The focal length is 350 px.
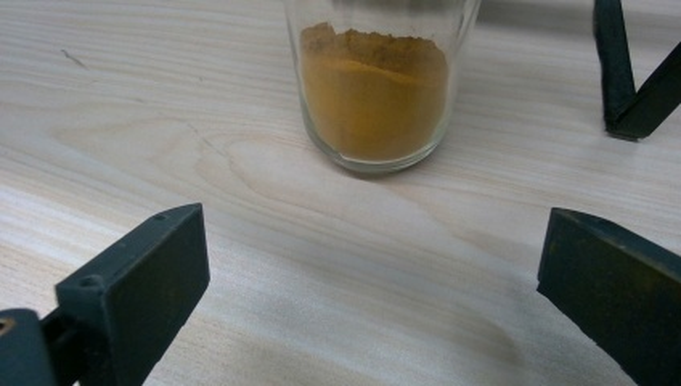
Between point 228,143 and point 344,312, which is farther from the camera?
point 228,143

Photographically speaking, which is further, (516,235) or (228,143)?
(228,143)

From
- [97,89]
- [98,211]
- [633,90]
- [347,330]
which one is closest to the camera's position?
[347,330]

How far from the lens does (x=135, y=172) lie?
0.128m

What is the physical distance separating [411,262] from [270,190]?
53 mm

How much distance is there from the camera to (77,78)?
166 millimetres

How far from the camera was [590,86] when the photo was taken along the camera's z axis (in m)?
0.150

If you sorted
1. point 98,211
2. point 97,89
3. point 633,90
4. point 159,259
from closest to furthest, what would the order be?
point 159,259, point 98,211, point 633,90, point 97,89

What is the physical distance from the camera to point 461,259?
103 mm

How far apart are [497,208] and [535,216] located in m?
0.012

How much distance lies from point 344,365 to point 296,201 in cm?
5.3

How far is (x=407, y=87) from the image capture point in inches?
3.81

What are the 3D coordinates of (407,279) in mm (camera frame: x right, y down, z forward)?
(19, 25, 100)

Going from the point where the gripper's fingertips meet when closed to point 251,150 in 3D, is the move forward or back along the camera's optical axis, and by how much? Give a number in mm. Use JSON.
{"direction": "forward", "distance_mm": 21}

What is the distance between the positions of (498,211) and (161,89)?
15.1 centimetres

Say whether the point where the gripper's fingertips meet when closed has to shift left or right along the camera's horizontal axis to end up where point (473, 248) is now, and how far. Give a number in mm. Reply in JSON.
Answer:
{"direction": "right", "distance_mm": 31}

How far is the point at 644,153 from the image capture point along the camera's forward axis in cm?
12.6

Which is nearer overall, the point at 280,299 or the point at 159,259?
the point at 159,259

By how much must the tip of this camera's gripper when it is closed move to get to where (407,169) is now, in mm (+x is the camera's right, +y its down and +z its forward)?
(15, -15, 13)

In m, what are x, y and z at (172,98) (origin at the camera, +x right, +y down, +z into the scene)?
(-0.074, -0.042, 0.154)

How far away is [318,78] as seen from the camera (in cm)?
10.1

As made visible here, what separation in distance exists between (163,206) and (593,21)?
223 millimetres

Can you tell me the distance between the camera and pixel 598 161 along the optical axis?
0.408ft

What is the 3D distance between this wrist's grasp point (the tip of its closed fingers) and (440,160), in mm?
37

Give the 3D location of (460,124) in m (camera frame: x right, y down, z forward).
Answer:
(0.048, -0.027, 0.138)

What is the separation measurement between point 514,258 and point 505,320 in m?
0.020

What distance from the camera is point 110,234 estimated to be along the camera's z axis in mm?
112
